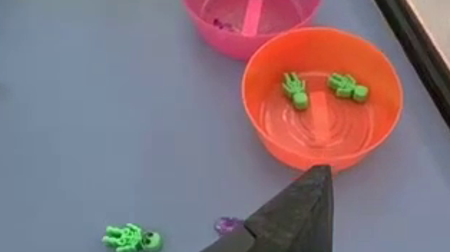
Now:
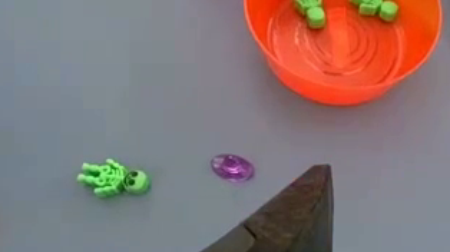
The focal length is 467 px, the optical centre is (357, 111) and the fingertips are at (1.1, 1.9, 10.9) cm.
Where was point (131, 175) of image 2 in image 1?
[147, 235]
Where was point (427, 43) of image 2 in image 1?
[392, 118]
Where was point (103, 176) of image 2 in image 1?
[124, 237]
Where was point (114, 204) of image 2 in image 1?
out of view
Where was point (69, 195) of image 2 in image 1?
out of view
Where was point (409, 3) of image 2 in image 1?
[376, 86]
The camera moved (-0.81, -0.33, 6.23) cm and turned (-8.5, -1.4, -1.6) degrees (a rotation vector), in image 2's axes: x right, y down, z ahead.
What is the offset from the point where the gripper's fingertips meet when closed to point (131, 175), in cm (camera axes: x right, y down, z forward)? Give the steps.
In image 1: (147, 235)
Lens distortion: small
Corrected for the turn = (147, 235) rotated by (8.5, 1.4, 1.6) degrees = (164, 157)
Shift in x = 164 − 131 = 33 px
Pixels from centre = 164 − 357 = -193 px
Depth = (focal length × move right − pixels from centre × move ahead) / shift = (467 × (-0.81) − (-193) × 6.23) / 33 = (-378.27 − (-1202.39)) / 33 = 824.12 / 33 = 25.0 cm
Right of the camera ≈ -12.2 cm
Down from the camera ≈ 3.4 cm
Offset = (right, down, depth) − fingertips = (-12.2, 3.4, 25.0) − (1.1, 1.9, 10.9) = (-13.3, 1.5, 14.1) cm
Between the fingers? no
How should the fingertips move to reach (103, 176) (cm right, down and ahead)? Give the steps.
In image 1: (124, 237)
Lens distortion: small
Corrected for the turn = (124, 237) rotated by (8.5, 1.4, 1.6) degrees = (142, 158)
Shift in x = 142 − 103 = 39 px
Pixels from centre = 142 − 357 = -215 px
Depth = (focal length × move right − pixels from centre × move ahead) / shift = (467 × (-0.81) − (-215) × 6.23) / 39 = (-378.27 − (-1339.45)) / 39 = 961.18 / 39 = 24.6 cm
Right of the camera = (x − centre x) × depth / focal length = (103 − 357) × 24.6 / 467 = -13.4 cm
Down from the camera = (y − centre y) × depth / focal length = (176 − 111) × 24.6 / 467 = 3.4 cm
Offset = (right, down, depth) − fingertips = (-13.4, 3.4, 24.6) − (1.1, 1.9, 10.9) = (-14.5, 1.5, 13.7) cm
Between the fingers? no
